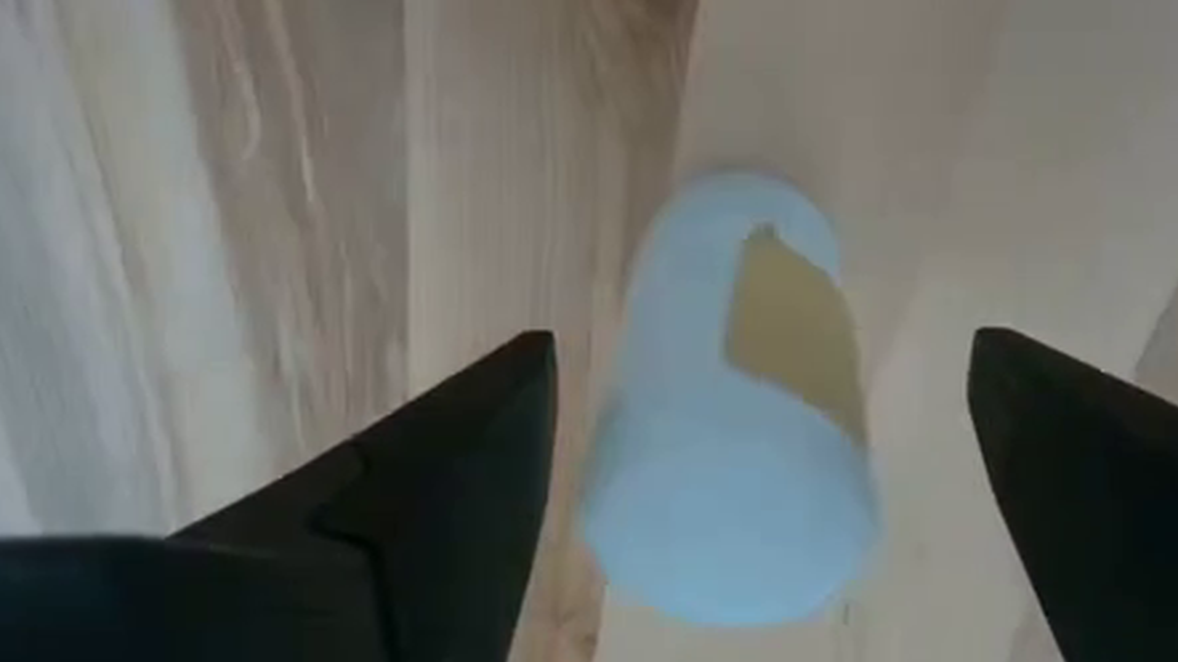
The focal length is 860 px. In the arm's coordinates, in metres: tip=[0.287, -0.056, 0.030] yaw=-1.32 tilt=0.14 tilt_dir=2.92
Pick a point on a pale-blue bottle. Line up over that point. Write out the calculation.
Pale-blue bottle: pixel (724, 453)
Spot straight below the gripper: (762, 372)
Offset right in the image ≈ -0.004 m
Offset up in the image ≈ 0.004 m
Image right, in the arm's axes = (cos(yaw), sin(yaw)) = (cos(-1.32), sin(-1.32)) = (0.248, -0.969)
Image up, in the arm's axes = (-sin(yaw), cos(yaw)) = (0.969, 0.248)
Move = offset right * image right + offset up * image up = -0.004 * (0.248, -0.969) + 0.004 * (0.969, 0.248) = (0.003, 0.005) m
New position = tip + move = (0.287, -0.056) + (0.003, 0.005) = (0.290, -0.051) m
Length of the move = sqrt(0.003^2 + 0.005^2) = 0.006 m
Already lined up (within 0.02 m)? 0.006 < 0.02, so yes
